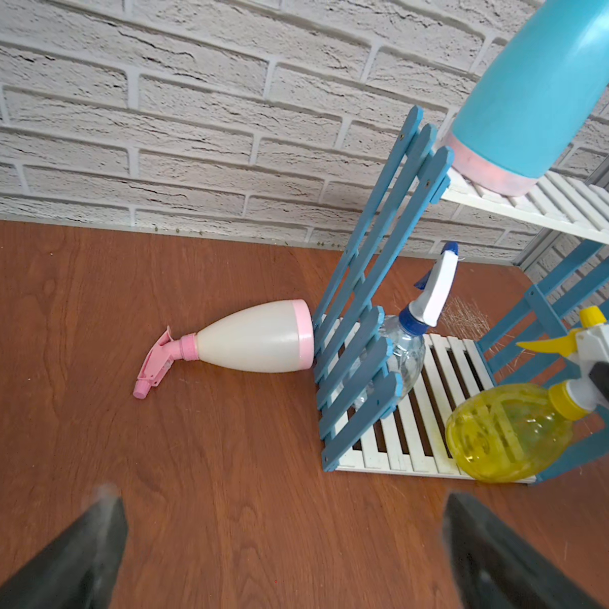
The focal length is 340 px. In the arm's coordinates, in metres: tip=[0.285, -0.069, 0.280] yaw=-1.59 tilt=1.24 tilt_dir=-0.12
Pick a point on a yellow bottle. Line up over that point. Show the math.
Yellow bottle: at (499, 432)
Where the gripper would land: below the picture
Offset right in the picture ~ 0.269 m
Offset up in the picture ~ 0.128 m
Picture right, in the arm's axes = (cos(yaw), sin(yaw)) = (cos(-1.59), sin(-1.59)) = (-0.019, -1.000)
Picture up, in the arm's axes = (-sin(yaw), cos(yaw)) = (1.000, -0.019)
Move = offset right * picture right + offset up * picture up = 0.269 * (-0.019, -1.000) + 0.128 * (1.000, -0.019) = (0.123, -0.271) m
Target = tip + move = (0.285, -0.069) + (0.123, -0.271) = (0.408, -0.340) m
Distance to move = sqrt(0.123**2 + (-0.271)**2) = 0.298 m
Lined up already (within 0.02 m)? 0.298 >= 0.02, so no
